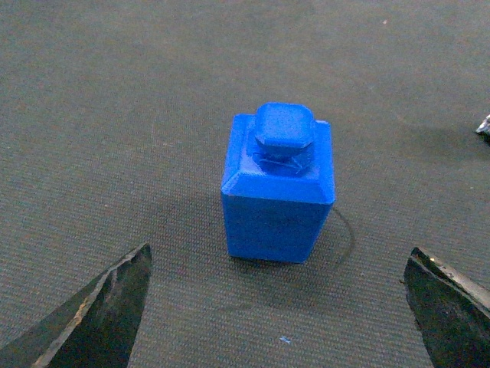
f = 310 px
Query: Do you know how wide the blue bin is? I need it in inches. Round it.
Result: 2
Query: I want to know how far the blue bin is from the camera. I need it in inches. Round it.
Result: 5
